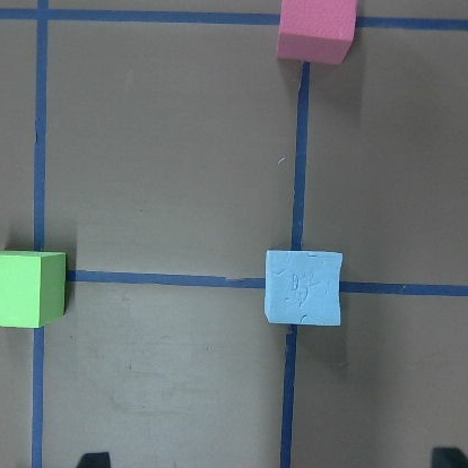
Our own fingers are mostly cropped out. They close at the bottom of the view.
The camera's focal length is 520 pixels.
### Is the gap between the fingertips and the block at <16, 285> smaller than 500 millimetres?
yes

